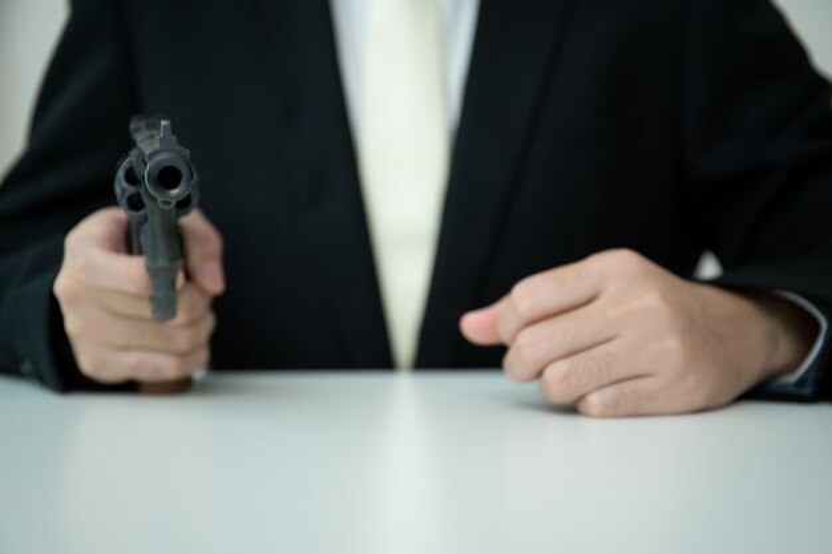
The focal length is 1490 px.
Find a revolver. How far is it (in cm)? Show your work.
Pixel: (157, 203)
Edges: (152, 118), (165, 318)
Size in the image = sqrt((165 - 152)^2 + (318 - 118)^2) = 200 px
Physical size ≈ 9.0 cm
Distance from the camera = focal length * physical size / size in the image = 1490 * 9.0 / 200 = 67.0 cm
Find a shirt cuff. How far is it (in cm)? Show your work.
Pixel: (812, 352)
Edges: (792, 387), (811, 303)
Size in the image = sqrt((811 - 792)^2 + (387 - 303)^2) = 86 px
Physical size ≈ 4.5 cm
Distance from the camera = focal length * physical size / size in the image = 1490 * 4.5 / 86 = 78.0 cm
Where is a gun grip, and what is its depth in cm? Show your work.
Pixel: (166, 387)
Edges: (138, 389), (193, 384)
Size in the image = sqrt((193 - 138)^2 + (389 - 384)^2) = 55 px
Physical size ≈ 2.9 cm
Distance from the camera = focal length * physical size / size in the image = 1490 * 2.9 / 55 = 78.6 cm
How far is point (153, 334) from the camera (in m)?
0.778
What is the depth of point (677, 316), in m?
0.746
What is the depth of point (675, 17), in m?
0.963
